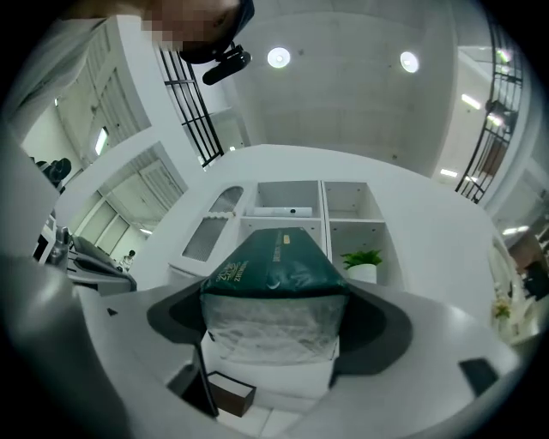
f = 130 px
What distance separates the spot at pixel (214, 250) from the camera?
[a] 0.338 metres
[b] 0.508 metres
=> b
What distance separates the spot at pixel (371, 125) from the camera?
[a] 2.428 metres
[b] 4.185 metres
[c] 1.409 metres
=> a
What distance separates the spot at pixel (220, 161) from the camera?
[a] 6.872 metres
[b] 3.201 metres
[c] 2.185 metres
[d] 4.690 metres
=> c
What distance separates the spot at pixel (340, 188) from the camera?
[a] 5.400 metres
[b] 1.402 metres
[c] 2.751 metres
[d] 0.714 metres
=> d
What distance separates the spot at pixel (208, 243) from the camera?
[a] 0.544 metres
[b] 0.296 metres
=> a
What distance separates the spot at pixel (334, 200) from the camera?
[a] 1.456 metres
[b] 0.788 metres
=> b
